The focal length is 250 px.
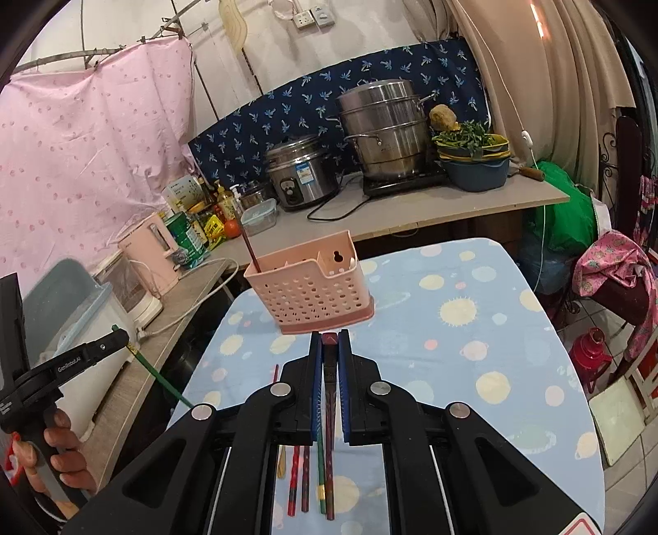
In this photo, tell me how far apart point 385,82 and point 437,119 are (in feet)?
0.814

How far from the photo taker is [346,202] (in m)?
0.858

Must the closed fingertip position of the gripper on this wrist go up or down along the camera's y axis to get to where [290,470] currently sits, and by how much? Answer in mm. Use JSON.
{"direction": "down", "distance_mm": 213}

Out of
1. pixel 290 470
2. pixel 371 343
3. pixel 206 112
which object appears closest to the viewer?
pixel 290 470

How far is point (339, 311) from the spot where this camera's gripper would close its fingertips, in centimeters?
30.5

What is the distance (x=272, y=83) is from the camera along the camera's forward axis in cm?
95.2

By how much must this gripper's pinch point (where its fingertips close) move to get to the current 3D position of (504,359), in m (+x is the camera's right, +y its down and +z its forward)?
(0.232, 0.074, 0.142)

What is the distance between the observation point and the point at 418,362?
0.327 meters

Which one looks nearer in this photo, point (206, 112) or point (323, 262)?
point (323, 262)

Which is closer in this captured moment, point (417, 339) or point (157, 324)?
point (417, 339)

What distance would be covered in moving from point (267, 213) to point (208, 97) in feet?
2.806

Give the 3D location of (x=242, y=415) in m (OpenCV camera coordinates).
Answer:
(-0.025, 0.040, 0.062)

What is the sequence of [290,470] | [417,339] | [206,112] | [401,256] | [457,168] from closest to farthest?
[290,470] → [417,339] → [401,256] → [457,168] → [206,112]

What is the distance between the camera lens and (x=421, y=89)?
0.817m

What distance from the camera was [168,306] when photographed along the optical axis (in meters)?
0.631

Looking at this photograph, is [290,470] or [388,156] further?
[388,156]

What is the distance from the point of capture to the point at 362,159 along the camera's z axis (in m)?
0.757

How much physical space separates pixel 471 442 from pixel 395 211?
2.234ft

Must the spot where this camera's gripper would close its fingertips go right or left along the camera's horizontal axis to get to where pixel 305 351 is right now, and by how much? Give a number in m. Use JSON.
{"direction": "left", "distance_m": 0.044}

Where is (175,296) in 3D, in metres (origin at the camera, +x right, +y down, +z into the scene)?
(-0.469, 0.060, 0.666)

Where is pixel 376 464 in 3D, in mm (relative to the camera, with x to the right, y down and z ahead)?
(52, 218, 233)

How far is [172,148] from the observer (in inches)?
37.23

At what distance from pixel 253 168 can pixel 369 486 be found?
4.290 ft

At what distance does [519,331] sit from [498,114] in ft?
3.038

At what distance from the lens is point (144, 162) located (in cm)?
82.6

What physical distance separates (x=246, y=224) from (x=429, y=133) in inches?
27.69

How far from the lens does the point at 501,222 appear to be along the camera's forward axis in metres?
0.646
